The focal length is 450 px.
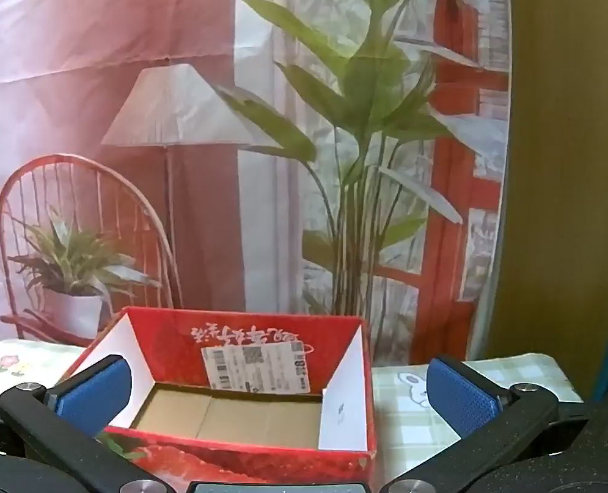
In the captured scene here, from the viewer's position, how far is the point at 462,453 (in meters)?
0.067

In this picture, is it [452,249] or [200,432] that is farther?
[452,249]

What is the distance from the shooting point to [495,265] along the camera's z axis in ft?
2.179

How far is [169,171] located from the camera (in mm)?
689

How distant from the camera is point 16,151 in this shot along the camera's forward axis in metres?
0.724

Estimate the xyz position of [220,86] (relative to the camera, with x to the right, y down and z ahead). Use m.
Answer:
(-0.123, -0.238, 0.640)

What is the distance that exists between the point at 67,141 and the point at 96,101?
0.093 m

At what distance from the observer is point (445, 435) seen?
51.7cm

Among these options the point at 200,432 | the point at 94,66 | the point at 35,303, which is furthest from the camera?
the point at 35,303

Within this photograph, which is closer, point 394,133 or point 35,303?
point 394,133

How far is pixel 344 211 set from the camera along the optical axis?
2.310 ft

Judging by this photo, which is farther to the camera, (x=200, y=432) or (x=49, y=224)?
(x=49, y=224)

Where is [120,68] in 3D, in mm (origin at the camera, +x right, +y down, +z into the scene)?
(-292, -288, 647)

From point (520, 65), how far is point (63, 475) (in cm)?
71.9

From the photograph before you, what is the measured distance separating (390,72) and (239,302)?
447mm

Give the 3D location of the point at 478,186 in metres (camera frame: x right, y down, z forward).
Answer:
(0.260, -0.090, 0.641)

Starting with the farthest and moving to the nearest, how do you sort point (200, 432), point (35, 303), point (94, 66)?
1. point (35, 303)
2. point (94, 66)
3. point (200, 432)

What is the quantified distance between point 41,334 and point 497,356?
35.83 inches

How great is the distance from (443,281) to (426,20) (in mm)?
401

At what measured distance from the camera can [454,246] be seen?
0.680 m

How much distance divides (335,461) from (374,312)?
441 millimetres

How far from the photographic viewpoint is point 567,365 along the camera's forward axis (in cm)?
71.7

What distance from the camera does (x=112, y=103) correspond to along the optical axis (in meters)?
0.666
